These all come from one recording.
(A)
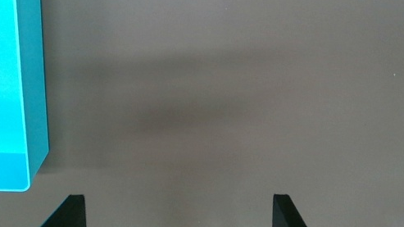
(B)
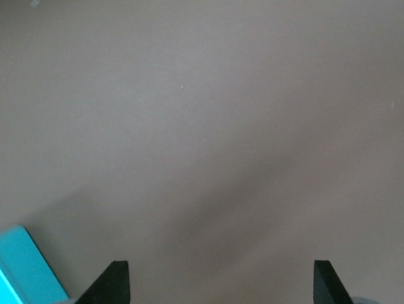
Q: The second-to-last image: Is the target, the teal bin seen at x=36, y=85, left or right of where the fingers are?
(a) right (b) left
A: (b)
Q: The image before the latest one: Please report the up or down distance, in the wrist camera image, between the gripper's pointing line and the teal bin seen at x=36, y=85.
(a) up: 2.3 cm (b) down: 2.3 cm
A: (a)
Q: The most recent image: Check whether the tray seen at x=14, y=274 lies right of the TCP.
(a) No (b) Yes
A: (a)
